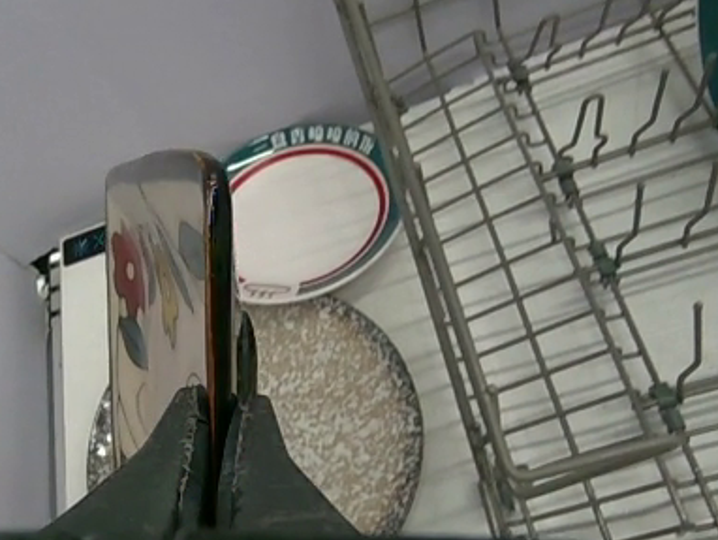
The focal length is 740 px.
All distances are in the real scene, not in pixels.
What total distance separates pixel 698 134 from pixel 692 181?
4.1 cm

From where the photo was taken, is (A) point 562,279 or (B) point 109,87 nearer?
(A) point 562,279

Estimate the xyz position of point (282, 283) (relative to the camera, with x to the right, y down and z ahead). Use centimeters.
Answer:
(-6.5, 1.1, 61.4)

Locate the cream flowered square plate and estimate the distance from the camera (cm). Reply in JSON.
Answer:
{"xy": [158, 268], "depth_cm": 15.7}

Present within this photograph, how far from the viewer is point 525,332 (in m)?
0.554

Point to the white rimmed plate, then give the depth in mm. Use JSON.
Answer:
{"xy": [316, 207], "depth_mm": 658}

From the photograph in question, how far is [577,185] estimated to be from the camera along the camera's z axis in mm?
598

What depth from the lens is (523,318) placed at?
21.43 inches

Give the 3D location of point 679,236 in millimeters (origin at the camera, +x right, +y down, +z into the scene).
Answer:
(226, -23, 566)

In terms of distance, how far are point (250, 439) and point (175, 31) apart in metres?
0.526

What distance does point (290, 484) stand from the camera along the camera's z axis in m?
0.093

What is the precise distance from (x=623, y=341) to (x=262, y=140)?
14.17 inches

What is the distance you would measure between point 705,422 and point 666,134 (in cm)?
22.3

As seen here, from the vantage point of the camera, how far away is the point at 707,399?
19.90 inches

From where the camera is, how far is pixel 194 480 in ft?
0.305

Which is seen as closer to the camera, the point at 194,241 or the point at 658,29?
the point at 194,241

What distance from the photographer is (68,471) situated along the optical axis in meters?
0.599

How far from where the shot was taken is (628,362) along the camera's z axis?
53.0 cm

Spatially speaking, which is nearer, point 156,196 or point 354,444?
point 156,196
